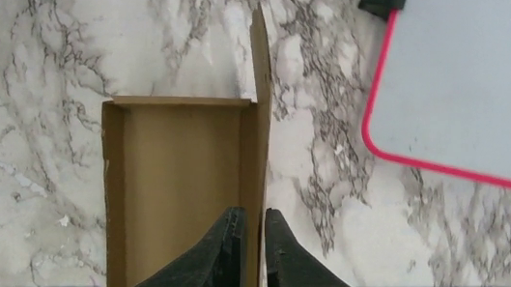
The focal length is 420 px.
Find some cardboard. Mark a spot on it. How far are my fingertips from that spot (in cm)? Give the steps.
Where the fingertips would meet: pixel (255, 215), depth ≈ 14.9 cm
Cardboard: pixel (184, 144), depth ≈ 32.3 cm
Ahead = object depth − fingertip depth = 32.3 − 14.9 = 17.4 cm
Right of the fingertips ≈ -6.1 cm
Down from the fingertips ≈ -3.2 cm
Distance = √(ahead² + right² + down²) = √(17.4² + (-6.1)² + (-3.2)²) = 18.7 cm
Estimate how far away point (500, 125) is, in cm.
26.7
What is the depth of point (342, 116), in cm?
34.9
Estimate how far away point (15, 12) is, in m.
0.293
